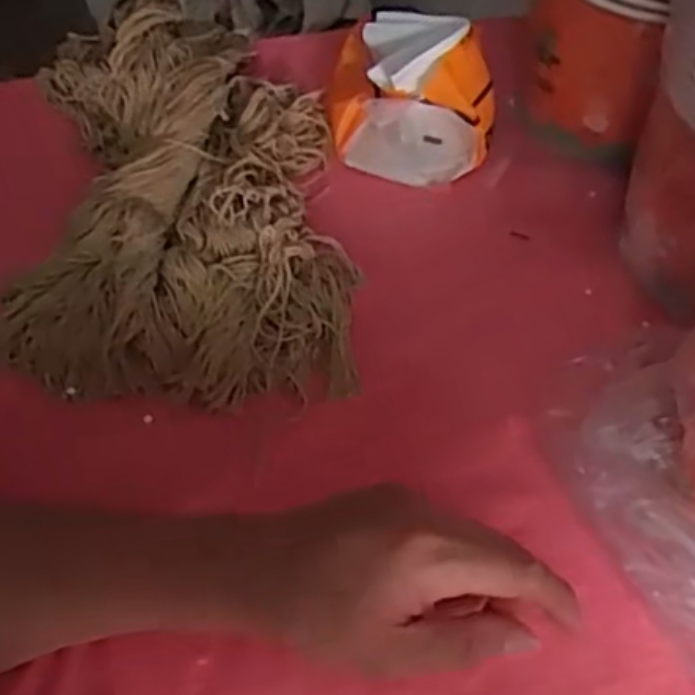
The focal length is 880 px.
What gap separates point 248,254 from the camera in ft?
1.857

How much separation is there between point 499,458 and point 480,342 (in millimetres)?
106

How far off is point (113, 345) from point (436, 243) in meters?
0.242

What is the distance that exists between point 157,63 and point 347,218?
18.1 centimetres

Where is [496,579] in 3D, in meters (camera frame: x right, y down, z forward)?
(0.063, 0.098, 0.370)

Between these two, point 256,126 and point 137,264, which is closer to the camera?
point 137,264

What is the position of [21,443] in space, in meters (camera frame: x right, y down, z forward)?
(-0.190, 0.056, 0.507)

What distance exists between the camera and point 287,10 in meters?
1.238

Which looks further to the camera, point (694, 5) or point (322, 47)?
point (322, 47)

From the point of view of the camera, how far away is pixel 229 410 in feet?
1.728

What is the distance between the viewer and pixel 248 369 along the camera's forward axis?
54.6 cm

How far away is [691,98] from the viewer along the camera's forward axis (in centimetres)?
51.5

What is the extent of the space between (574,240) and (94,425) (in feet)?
1.163

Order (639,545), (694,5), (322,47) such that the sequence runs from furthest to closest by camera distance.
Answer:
(322,47), (694,5), (639,545)

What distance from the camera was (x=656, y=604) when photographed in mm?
451

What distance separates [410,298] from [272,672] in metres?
0.283

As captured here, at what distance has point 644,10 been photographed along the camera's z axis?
0.593 m

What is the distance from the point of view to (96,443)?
1.686 feet

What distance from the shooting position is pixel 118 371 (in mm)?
534

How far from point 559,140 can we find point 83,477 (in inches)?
17.22

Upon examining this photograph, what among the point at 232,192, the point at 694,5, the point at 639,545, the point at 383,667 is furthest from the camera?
the point at 232,192

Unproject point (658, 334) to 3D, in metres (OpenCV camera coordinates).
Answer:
(0.200, -0.008, 0.574)

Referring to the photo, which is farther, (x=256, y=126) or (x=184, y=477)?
(x=256, y=126)
